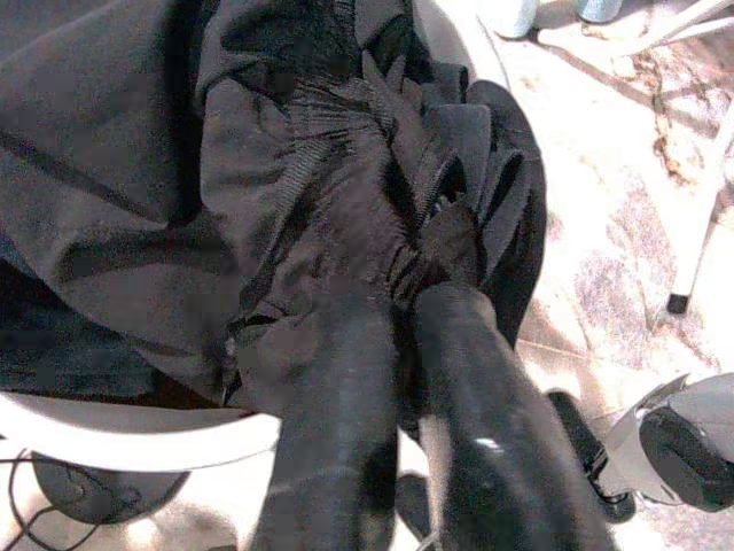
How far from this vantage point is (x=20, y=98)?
169 mm

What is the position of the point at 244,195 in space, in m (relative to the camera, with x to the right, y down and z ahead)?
(-0.044, -0.029, 0.162)

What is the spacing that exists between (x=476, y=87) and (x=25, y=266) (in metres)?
0.227

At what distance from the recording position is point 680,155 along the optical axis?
31.18 inches

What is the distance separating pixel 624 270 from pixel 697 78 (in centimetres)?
39.2

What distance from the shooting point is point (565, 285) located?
2.467 feet

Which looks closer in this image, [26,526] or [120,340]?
[120,340]

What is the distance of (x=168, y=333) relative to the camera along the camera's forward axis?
0.734ft

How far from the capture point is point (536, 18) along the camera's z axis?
2.946 ft

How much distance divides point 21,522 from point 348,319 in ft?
3.055

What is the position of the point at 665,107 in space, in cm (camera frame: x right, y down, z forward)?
(52.2, -30.4, 81.9)

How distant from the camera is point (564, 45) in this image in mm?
850

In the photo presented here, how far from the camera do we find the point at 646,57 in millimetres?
851

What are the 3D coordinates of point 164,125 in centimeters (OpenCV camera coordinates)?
(-8.2, -6.1, 18.3)

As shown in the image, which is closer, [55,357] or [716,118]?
[55,357]

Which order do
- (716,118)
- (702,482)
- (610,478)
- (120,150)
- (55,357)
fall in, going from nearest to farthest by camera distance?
(120,150) → (55,357) → (702,482) → (610,478) → (716,118)

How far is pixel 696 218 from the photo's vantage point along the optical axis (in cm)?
75.3

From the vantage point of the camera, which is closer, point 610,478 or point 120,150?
point 120,150

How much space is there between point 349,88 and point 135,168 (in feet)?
0.303

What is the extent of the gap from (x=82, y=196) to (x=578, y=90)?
88.1 cm

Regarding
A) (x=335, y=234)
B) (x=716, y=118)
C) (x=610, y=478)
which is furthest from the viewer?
(x=716, y=118)

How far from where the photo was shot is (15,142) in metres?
0.181

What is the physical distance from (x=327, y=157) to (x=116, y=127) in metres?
0.090
